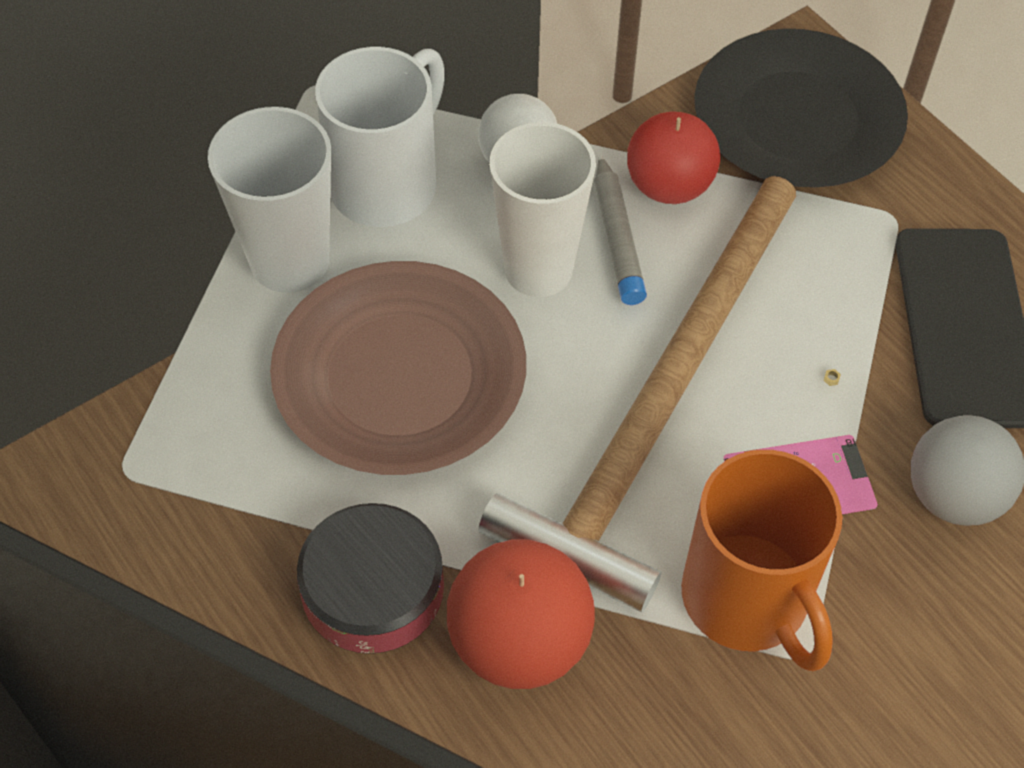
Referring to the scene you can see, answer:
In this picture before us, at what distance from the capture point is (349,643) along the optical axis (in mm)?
891

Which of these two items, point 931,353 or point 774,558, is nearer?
point 774,558

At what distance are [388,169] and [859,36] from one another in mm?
1387

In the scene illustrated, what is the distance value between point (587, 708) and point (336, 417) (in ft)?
0.806

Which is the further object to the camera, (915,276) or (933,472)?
(915,276)

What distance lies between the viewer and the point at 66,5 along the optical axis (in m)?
1.217

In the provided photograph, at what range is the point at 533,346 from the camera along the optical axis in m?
1.022

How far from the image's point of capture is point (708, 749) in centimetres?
87.6

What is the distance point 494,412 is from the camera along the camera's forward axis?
38.48 inches

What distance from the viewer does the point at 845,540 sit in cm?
94.8

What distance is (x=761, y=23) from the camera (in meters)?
2.242

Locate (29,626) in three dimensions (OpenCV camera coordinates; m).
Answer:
(-0.173, 0.087, 0.554)

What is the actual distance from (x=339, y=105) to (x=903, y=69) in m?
1.347

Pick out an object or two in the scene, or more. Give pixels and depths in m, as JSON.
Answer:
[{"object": "mug", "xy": [766, 532], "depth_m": 0.934}, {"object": "plate", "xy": [398, 367], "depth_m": 1.007}]

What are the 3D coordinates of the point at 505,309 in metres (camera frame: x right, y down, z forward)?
(-0.004, -0.049, 1.017)

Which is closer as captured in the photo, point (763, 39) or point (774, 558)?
point (774, 558)

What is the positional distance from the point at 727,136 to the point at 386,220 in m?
0.253

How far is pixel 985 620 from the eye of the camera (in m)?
0.920
